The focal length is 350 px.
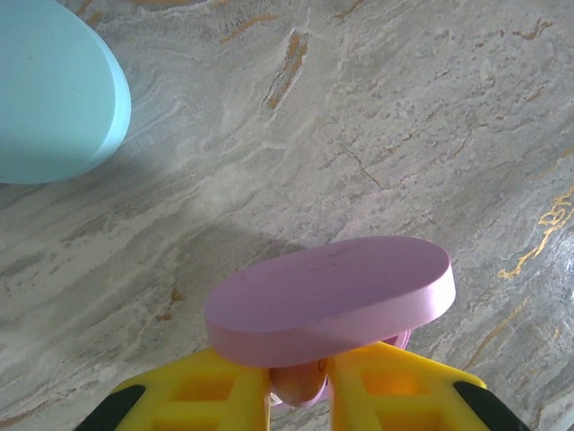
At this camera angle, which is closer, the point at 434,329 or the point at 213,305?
the point at 213,305

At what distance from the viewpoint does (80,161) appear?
0.250 ft

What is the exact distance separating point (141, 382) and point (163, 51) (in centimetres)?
8.3

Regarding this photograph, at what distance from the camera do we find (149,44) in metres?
0.096

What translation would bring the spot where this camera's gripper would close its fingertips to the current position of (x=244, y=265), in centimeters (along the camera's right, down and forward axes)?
(-1.7, -1.9, 2.1)

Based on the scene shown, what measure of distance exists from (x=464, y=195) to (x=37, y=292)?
143 millimetres

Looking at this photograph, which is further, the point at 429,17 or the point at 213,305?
the point at 429,17

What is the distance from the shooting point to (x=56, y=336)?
0.344ft

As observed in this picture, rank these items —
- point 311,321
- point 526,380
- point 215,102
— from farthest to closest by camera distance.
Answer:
point 526,380 → point 215,102 → point 311,321

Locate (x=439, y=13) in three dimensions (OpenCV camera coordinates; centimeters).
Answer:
(4.8, -6.6, 11.3)

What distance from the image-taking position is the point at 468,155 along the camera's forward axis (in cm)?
12.5

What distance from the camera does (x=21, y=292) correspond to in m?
0.100

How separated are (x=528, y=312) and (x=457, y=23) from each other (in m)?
0.117

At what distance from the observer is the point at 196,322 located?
0.114 meters

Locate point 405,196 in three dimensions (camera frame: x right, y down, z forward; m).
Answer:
(0.040, -0.007, 0.123)

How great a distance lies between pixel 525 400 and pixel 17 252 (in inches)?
8.00

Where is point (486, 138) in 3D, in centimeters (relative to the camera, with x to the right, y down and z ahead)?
(7.0, -2.8, 12.6)

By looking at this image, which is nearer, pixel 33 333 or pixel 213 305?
pixel 213 305

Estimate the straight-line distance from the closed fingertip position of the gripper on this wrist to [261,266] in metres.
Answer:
0.024

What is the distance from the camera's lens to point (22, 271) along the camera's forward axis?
0.326ft

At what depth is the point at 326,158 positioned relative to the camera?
114mm

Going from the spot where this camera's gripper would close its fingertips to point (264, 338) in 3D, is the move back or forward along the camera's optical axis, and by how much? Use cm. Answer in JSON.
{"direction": "back", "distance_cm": 2.8}

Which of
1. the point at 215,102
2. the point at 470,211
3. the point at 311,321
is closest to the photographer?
the point at 311,321

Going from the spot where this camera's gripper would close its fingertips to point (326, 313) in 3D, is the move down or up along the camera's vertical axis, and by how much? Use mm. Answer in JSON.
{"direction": "up", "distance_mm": 17}

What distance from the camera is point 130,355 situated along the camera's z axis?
0.111m

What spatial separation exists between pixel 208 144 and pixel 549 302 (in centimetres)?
15.2
